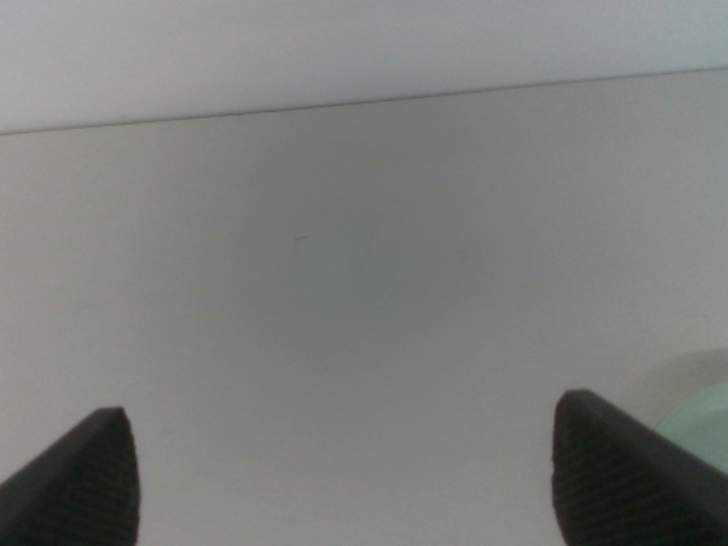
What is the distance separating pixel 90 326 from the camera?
17.32 inches

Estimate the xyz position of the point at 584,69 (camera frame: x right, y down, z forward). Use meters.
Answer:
(0.179, -0.167, 0.573)

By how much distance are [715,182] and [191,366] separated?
1.400ft

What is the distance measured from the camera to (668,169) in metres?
0.559

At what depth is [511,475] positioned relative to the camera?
1.368 feet

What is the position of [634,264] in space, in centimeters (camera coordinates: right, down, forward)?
(19.5, -0.6, 50.9)

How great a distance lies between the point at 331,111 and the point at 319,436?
0.265 meters

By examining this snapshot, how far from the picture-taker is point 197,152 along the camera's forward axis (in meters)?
0.519

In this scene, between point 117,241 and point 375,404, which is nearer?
point 375,404

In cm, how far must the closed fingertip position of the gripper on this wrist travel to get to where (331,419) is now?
31.1

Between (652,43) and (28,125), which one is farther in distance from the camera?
(652,43)

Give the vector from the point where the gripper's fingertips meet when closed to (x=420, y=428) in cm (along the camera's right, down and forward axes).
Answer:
(3.7, 6.5, 30.7)

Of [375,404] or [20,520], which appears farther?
[375,404]

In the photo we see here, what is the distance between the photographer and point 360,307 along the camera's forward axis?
466 millimetres

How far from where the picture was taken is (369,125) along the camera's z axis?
54.7cm

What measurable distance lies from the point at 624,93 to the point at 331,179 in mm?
265

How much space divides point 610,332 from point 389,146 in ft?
0.695

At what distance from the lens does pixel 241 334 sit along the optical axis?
44.7 cm

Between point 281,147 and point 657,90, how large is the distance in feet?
1.064

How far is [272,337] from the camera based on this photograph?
448 mm

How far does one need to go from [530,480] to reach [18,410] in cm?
31.0

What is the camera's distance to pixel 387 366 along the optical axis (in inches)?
17.53

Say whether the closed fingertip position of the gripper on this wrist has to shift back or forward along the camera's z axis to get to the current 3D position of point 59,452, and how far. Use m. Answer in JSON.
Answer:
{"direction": "back", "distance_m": 0.023}

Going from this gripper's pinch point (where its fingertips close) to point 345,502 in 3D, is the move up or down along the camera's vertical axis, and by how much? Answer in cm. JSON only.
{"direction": "down", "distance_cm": 10.2}

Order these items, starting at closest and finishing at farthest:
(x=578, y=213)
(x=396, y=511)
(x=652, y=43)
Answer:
(x=396, y=511) < (x=578, y=213) < (x=652, y=43)

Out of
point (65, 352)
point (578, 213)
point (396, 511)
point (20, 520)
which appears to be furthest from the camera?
point (578, 213)

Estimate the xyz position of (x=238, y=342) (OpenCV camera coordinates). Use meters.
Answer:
(-0.082, 0.045, 0.444)
